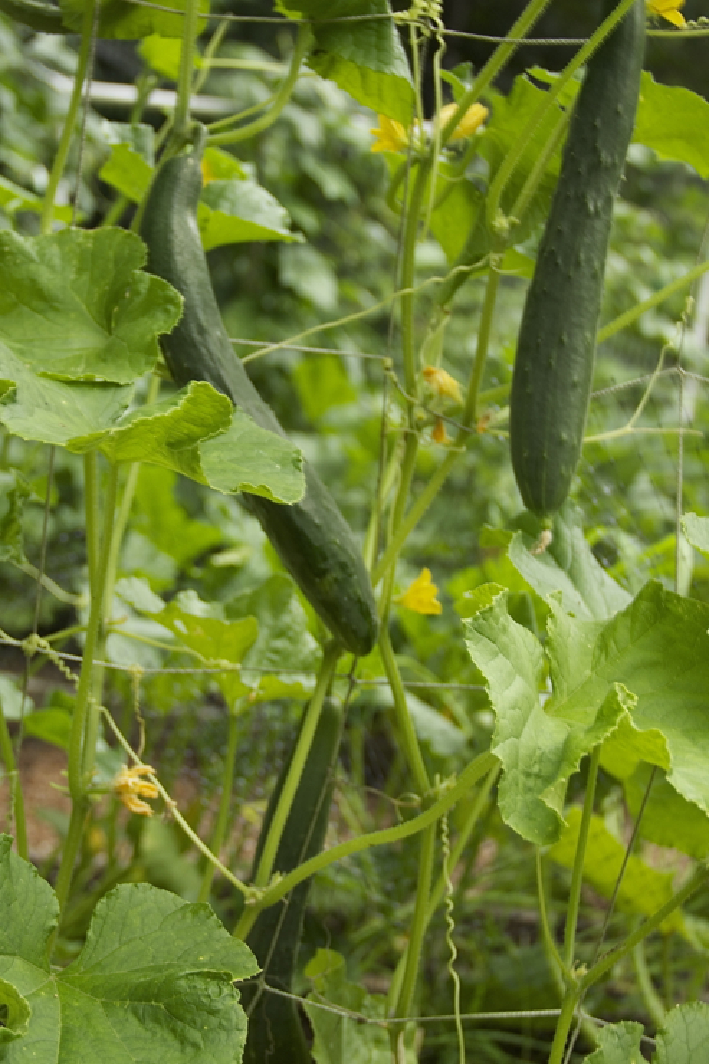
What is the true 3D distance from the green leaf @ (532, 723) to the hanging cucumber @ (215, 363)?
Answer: about 0.258 meters
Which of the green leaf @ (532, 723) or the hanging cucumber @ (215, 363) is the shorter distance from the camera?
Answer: the green leaf
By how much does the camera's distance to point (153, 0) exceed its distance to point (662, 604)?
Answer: about 0.118 meters
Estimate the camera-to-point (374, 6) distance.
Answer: about 0.767 meters
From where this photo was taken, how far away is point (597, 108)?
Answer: about 0.772 meters
